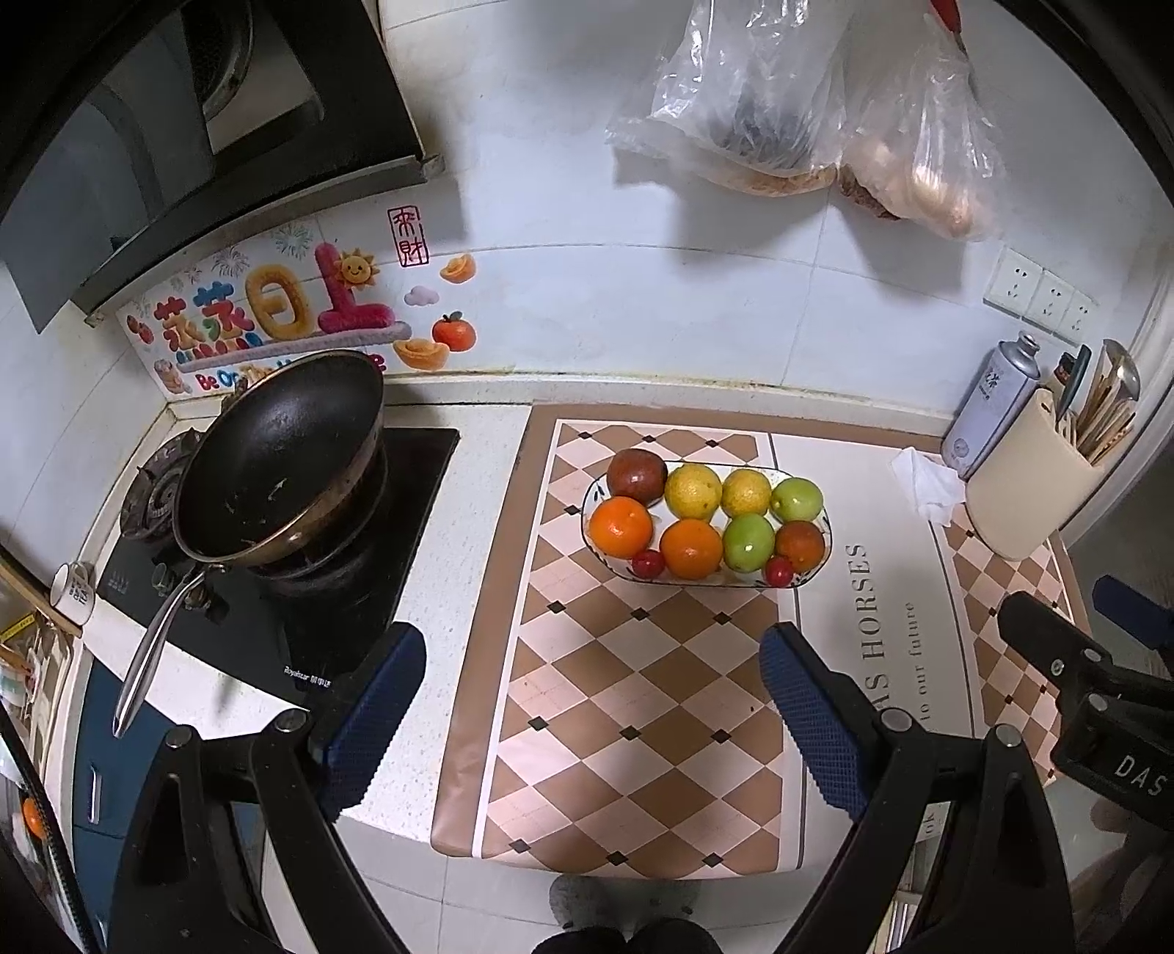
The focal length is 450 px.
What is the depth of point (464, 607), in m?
0.44
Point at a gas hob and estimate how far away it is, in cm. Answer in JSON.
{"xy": [294, 588], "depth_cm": 44.4}
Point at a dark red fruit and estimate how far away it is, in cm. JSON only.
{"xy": [637, 475], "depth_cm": 44.9}
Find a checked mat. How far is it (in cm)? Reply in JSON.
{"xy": [639, 698], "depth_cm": 37.8}
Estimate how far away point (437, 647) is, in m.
0.41
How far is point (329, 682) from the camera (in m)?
0.38
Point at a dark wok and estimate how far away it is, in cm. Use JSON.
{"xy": [283, 459], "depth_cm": 49.1}
